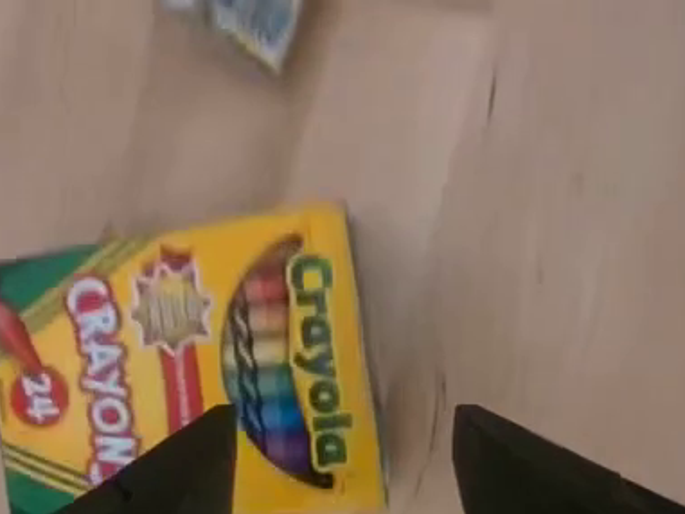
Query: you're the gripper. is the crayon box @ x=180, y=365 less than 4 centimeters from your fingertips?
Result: no
